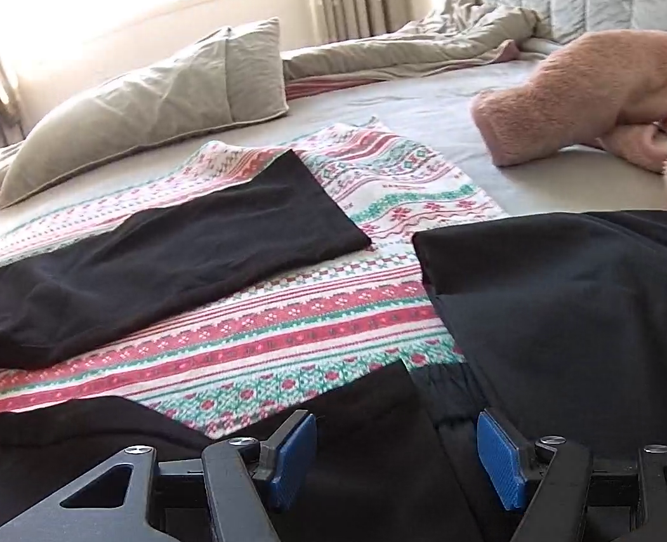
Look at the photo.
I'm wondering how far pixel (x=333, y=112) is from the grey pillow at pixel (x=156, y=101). 335 mm.
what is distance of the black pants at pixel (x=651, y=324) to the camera 173 mm.
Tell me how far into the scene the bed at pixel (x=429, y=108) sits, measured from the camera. 676 mm.
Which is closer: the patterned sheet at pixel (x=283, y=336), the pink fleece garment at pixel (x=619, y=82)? The patterned sheet.
